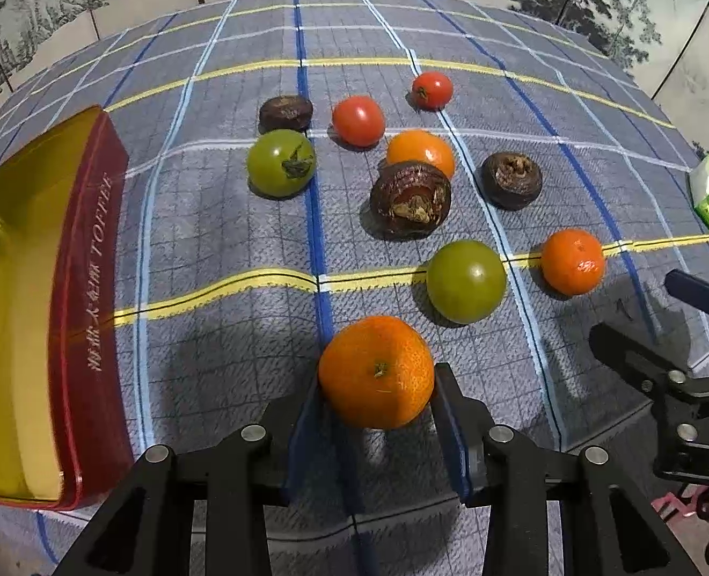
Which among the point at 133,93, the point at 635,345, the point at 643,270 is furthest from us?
the point at 133,93

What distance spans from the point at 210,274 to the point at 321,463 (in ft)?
0.328

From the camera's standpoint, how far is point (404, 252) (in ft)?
0.542

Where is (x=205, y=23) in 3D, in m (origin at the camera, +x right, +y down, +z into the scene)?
(-0.211, -0.358, 0.307)

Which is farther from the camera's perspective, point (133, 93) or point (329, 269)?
point (133, 93)

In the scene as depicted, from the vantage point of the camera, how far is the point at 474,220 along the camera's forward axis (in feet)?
0.581

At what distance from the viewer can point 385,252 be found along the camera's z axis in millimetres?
164

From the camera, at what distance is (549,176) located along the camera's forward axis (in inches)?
7.90

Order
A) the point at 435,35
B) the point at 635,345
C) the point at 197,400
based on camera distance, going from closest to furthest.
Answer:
the point at 635,345, the point at 197,400, the point at 435,35

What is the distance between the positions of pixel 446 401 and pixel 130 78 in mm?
413

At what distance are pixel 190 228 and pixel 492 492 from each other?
0.589 ft

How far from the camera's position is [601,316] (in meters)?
0.156

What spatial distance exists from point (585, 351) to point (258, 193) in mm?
202

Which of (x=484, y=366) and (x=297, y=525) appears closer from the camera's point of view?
(x=297, y=525)

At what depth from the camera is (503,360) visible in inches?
5.65

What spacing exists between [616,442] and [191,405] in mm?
218

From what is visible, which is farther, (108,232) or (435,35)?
(435,35)

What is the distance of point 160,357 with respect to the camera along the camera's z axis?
0.442 feet

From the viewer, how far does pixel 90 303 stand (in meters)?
0.120

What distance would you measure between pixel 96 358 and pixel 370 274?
0.457 ft

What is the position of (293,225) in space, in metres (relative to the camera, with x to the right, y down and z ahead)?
(-0.032, -0.032, 0.165)

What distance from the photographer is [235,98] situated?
217 mm

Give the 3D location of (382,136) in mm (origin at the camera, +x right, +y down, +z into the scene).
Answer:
(16, -94, 190)
